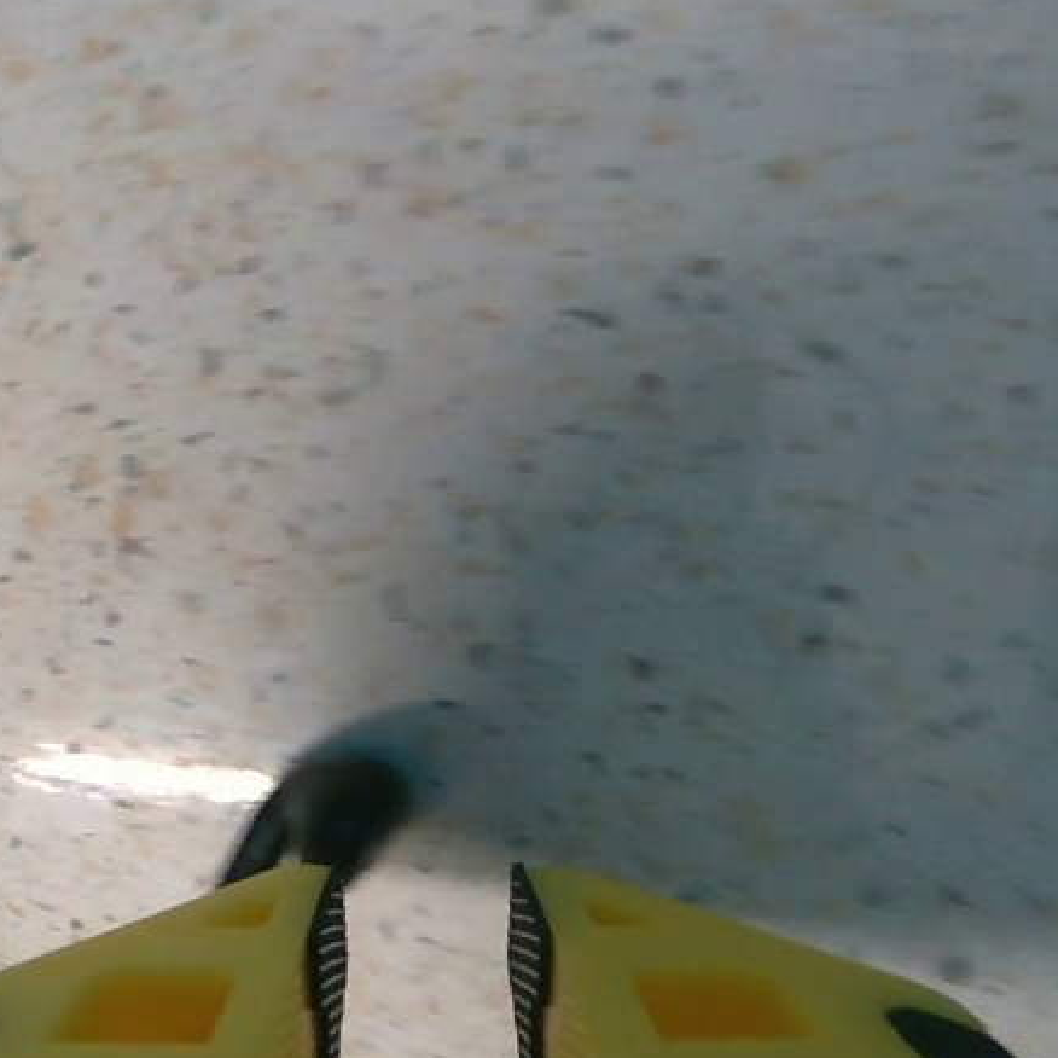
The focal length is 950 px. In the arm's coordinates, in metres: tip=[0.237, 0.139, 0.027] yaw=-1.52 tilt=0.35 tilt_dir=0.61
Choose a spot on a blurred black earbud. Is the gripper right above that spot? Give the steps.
Blurred black earbud: pixel (336, 805)
Going straight down, the gripper lands at: (455, 832)
Offset right in the picture ≈ -0.014 m
Offset up in the picture ≈ 0.004 m
Picture right, in the arm's axes = (cos(yaw), sin(yaw)) = (cos(-1.52), sin(-1.52)) = (0.051, -0.999)
Picture up, in the arm's axes = (-sin(yaw), cos(yaw)) = (0.999, 0.051)
Move = offset right × picture right + offset up × picture up = -0.014 × (0.051, -0.999) + 0.004 × (0.999, 0.051) = (0.003, 0.014) m
Goal = tip + move = (0.237, 0.139) + (0.003, 0.014) = (0.240, 0.153) m
Length of the move = √(0.003² + 0.014²) = 0.014 m
Lined up (within 0.02 m)? 0.014 < 0.02, so yes
